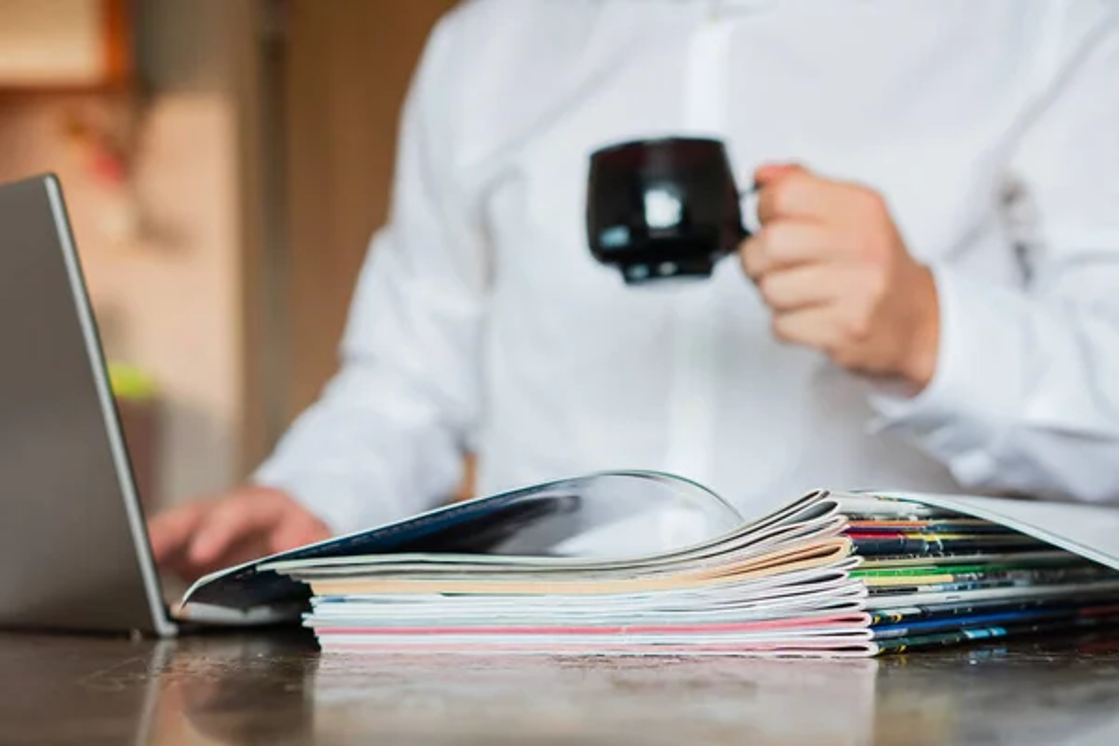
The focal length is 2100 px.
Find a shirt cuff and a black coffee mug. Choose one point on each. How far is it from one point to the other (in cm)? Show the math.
Shirt cuff: at (965, 379), depth ≈ 108.1 cm
Black coffee mug: at (663, 207), depth ≈ 103.1 cm
Difference in the image plane ≈ 17.9 cm
Depth difference = 108.1 − 103.1 = 5.0 cm
Total distance = √(difference in the image plane² + depth difference²) = √(17.9² + 5.0²) = 18.6 cm
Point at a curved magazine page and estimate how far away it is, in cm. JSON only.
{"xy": [513, 528], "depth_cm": 91.9}
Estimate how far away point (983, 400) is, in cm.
109.4
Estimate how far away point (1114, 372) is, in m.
1.139
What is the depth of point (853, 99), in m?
1.295
